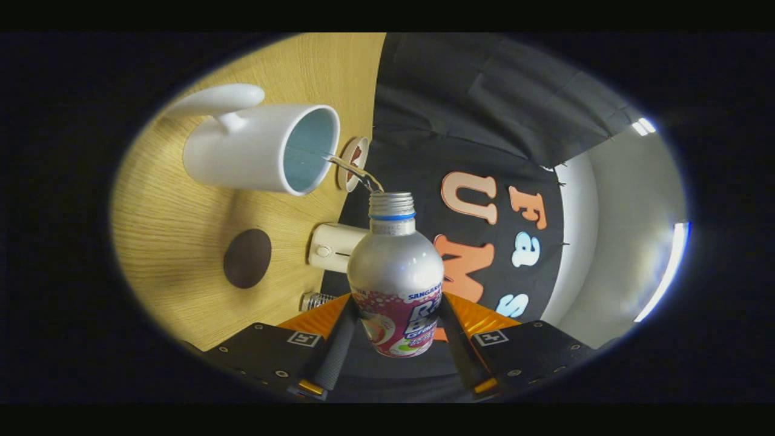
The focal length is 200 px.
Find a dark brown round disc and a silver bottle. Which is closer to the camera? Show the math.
Dark brown round disc: at (249, 253), depth ≈ 22.4 cm
Silver bottle: at (396, 265), depth ≈ 10.5 cm
Depths: 10.5 < 22.4
Answer: silver bottle
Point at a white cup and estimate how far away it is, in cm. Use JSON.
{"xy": [257, 149], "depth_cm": 9.6}
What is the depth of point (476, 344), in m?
0.068
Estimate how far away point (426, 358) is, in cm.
73.1
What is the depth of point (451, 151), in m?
0.841
